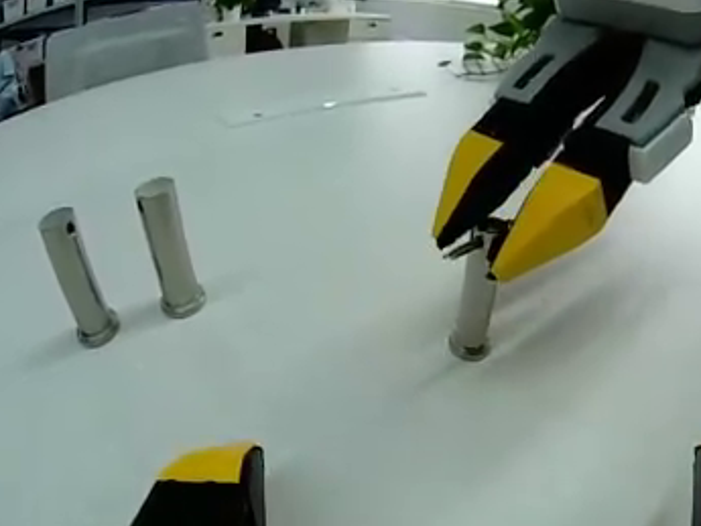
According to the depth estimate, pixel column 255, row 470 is 106 mm from the camera.
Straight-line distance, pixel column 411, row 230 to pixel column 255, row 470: 192 mm.
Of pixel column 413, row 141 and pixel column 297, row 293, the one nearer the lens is pixel column 297, row 293.
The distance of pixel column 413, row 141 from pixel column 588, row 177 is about 296 mm.
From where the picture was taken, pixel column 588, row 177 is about 130 mm away.
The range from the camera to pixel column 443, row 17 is 2967 mm.
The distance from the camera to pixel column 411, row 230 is 270 mm.
